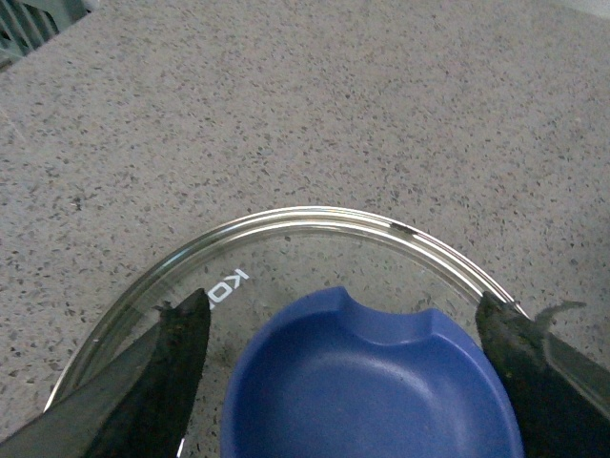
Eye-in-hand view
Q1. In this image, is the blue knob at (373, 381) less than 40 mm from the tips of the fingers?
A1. Yes.

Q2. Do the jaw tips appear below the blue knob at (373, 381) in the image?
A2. No.

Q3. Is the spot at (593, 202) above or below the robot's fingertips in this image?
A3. Above.

